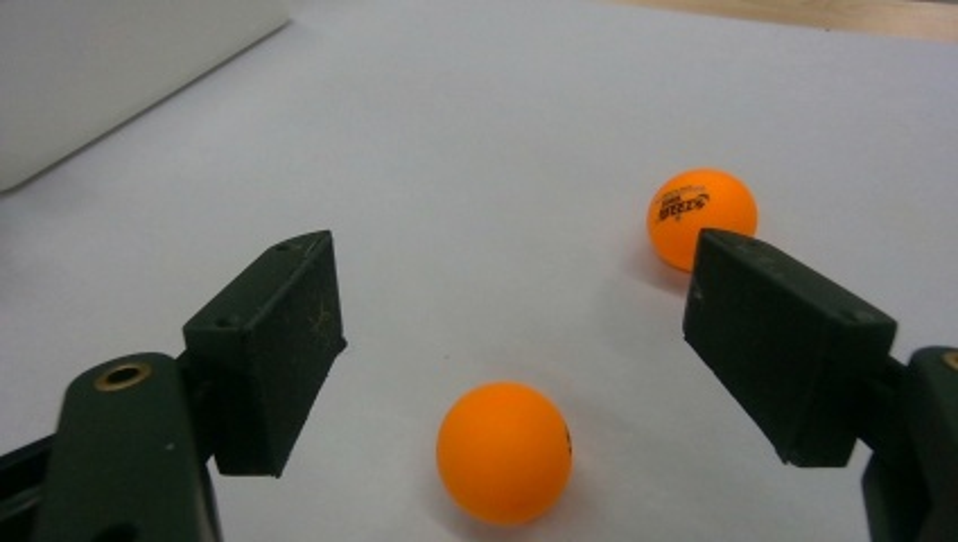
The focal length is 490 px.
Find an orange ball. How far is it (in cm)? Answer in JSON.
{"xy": [504, 446], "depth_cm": 13.2}
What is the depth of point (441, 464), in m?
0.138
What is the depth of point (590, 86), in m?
0.300
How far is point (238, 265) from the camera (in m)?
0.242
